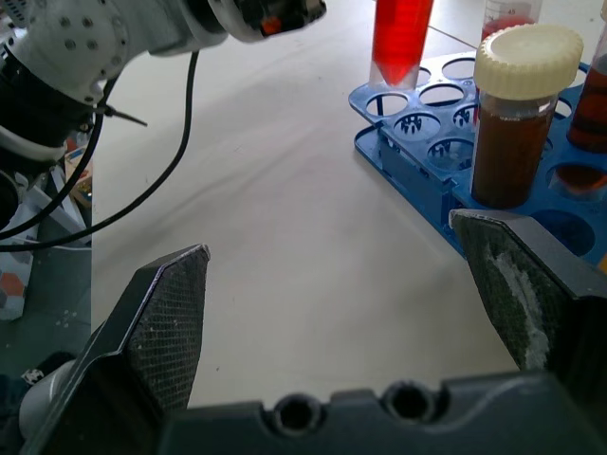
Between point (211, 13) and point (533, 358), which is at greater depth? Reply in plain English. Of point (211, 13) and point (533, 358), the one farther from the camera is point (211, 13).
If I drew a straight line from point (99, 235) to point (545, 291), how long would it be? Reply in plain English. A string stretched from point (99, 235) to point (545, 291) would measure 11.6 inches.
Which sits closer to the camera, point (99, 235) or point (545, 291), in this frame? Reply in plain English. In this photo, of point (99, 235) and point (545, 291), the one closer to the camera is point (545, 291).
